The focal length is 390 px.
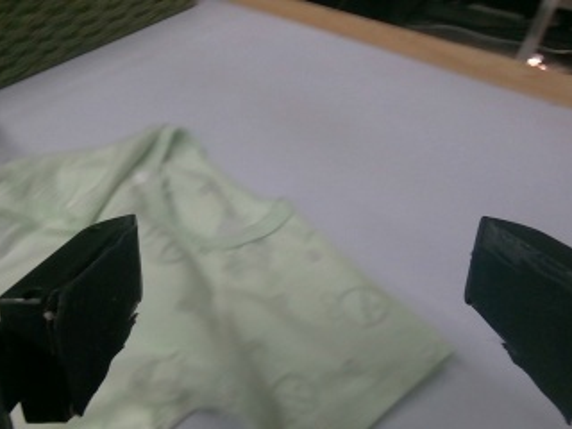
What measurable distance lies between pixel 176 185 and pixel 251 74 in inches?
6.18

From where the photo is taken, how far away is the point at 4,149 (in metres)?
0.28

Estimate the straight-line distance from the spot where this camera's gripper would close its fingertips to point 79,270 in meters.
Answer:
0.06

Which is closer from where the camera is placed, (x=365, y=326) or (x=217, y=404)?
(x=217, y=404)

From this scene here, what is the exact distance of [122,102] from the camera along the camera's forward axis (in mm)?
325

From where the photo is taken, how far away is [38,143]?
28.9cm

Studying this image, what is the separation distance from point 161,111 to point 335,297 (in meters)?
0.21

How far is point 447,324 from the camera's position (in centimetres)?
19.2

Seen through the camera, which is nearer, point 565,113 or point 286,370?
point 286,370

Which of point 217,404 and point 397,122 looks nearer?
point 217,404

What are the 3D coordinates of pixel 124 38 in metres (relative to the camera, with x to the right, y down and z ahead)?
(-0.176, -0.192, 0.411)

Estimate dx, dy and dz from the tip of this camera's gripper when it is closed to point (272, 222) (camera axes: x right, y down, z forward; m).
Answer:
(-0.010, -0.002, 0.116)

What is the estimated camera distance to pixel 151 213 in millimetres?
222

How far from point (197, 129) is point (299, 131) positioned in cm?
7.9

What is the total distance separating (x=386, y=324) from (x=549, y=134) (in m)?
0.20

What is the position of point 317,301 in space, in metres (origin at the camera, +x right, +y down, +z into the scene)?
(0.015, 0.044, 0.198)

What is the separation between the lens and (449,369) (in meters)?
0.18

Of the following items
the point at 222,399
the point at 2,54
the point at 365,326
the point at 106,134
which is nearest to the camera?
the point at 222,399

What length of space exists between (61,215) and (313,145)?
0.568ft

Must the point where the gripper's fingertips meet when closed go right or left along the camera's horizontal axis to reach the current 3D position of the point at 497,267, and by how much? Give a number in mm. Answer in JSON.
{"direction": "right", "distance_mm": 42}

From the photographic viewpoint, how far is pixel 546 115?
307 mm

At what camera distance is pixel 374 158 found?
274 millimetres

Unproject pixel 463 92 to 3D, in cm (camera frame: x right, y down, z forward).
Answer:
(14.8, -10.2, 33.1)

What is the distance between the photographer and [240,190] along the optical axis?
0.25 meters

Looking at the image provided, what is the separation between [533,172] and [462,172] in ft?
0.15

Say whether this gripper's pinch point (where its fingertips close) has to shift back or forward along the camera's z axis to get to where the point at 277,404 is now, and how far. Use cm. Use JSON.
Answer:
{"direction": "forward", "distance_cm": 4.8}

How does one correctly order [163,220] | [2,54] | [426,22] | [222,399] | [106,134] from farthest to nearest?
[426,22], [2,54], [106,134], [163,220], [222,399]
